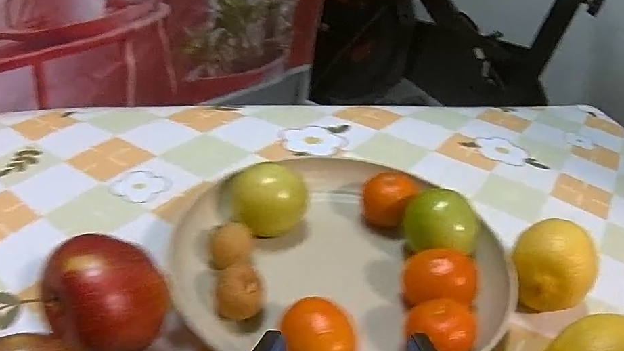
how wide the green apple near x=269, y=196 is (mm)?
47 mm
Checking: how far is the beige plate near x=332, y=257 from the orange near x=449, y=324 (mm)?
99 mm
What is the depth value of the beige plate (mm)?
315 mm
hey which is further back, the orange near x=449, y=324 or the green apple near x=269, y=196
the green apple
